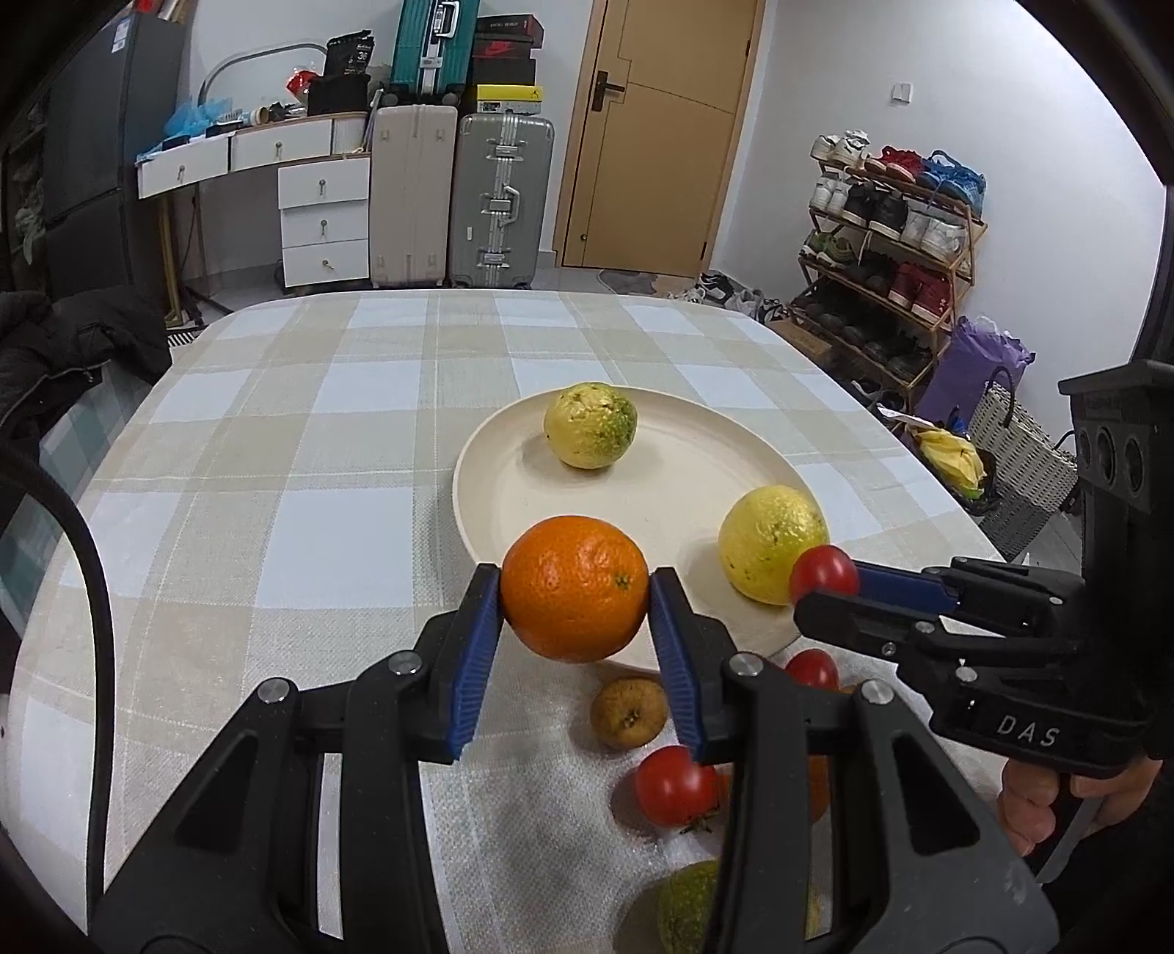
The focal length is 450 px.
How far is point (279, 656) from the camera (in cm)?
15.6
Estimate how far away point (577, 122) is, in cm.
183.2
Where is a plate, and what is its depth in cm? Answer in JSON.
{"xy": [690, 461], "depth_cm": 31.4}
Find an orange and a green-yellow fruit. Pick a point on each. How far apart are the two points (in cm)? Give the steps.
Orange: at (572, 574), depth ≈ 10.5 cm
Green-yellow fruit: at (588, 425), depth ≈ 26.0 cm
Difference across the image ≈ 4.8 cm
Depth difference = 26.0 − 10.5 = 15.5 cm
Straight-line distance = √(difference across the image² + depth difference²) = √(4.8² + 15.5²) = 16.2 cm
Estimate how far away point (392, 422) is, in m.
0.30
